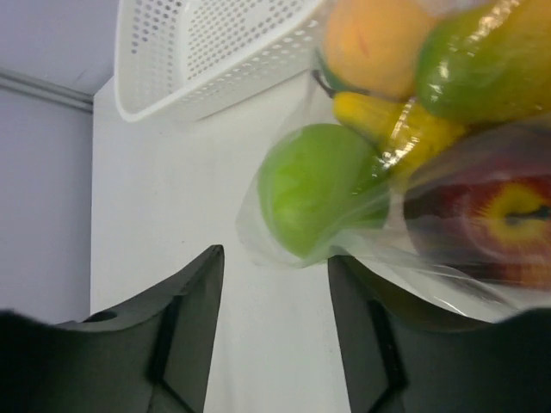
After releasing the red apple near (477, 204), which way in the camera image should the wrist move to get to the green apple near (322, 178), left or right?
left
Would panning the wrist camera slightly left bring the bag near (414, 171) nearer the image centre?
no
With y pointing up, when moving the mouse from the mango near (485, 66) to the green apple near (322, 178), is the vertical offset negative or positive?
negative
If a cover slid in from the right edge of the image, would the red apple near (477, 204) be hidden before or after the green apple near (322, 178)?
before
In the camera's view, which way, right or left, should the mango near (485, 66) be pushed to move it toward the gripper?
left
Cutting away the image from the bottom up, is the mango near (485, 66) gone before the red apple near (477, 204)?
no
